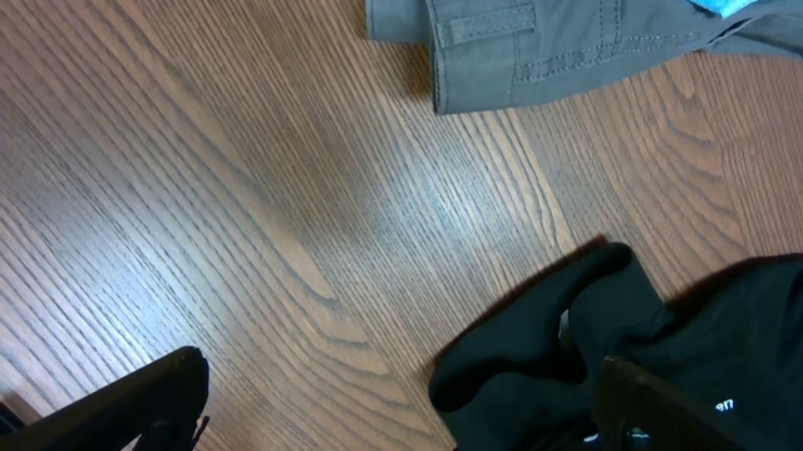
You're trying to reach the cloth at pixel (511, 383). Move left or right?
Right, no doubt.
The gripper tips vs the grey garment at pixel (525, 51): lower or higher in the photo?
The gripper tips are lower in the photo.
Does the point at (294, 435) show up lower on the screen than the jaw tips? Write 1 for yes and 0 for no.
1.
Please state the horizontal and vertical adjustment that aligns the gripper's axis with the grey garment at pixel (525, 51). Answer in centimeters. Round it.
The gripper should go 6 centimeters right and 6 centimeters up.
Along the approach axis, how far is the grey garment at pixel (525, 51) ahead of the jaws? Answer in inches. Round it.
Estimated 5 inches.
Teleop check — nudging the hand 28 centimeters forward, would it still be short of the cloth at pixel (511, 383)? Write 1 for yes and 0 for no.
0
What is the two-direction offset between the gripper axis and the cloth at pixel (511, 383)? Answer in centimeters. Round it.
The alignment correction needed for the cloth at pixel (511, 383) in gripper coordinates is 8 centimeters right and 15 centimeters down.
